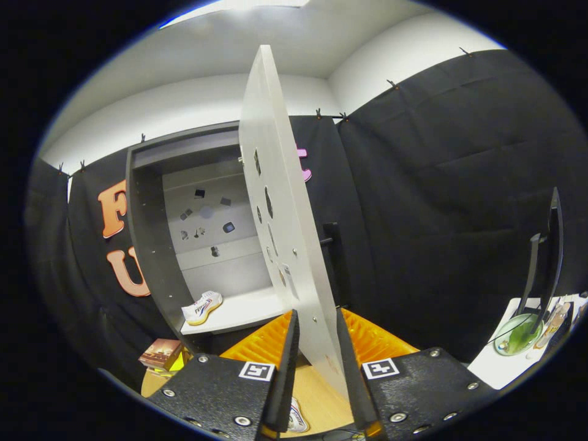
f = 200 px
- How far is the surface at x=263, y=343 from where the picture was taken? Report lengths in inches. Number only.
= 4
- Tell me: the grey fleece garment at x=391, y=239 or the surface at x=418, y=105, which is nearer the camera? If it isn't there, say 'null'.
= null
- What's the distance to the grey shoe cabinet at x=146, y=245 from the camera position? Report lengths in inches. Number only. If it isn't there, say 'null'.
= 17
